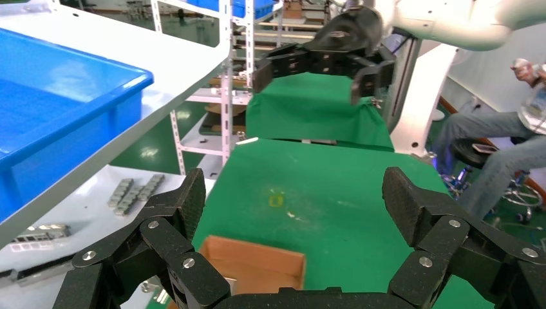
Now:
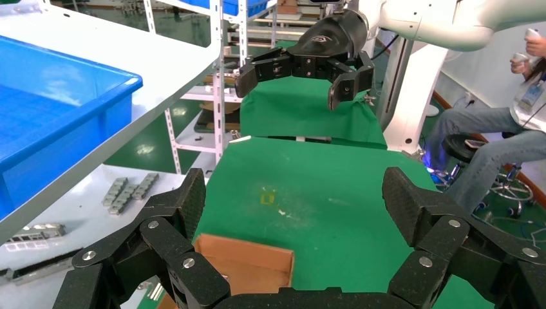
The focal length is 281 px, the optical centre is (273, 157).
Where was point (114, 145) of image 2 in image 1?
[122, 144]
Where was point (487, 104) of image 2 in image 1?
[494, 109]
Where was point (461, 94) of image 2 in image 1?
[467, 98]
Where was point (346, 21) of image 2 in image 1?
[363, 17]
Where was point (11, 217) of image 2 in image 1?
[17, 215]
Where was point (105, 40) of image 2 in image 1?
[114, 39]
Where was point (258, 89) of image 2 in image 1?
[265, 91]
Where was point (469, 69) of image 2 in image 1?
[475, 73]
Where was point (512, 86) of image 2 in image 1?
[519, 91]
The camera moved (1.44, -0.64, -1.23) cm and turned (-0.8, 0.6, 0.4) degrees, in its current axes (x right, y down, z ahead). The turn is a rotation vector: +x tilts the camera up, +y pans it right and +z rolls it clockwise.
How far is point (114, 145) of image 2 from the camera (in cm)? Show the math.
Same point in image 1: (122, 144)
Lens distortion: small
With the camera's turn undone = (122, 144) rotated by (0.8, -0.6, -0.4) degrees = (118, 141)
Parallax in x = 118 − 114 = 4 px, too small to triangulate
Depth ≈ 36.0 cm
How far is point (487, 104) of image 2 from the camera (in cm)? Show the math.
Same point in image 1: (494, 109)
Lens distortion: small
With the camera's turn undone = (494, 109) rotated by (0.8, -0.6, -0.4) degrees = (489, 104)
Parallax in x = 489 − 487 = 2 px, too small to triangulate
Depth ≈ 272.5 cm
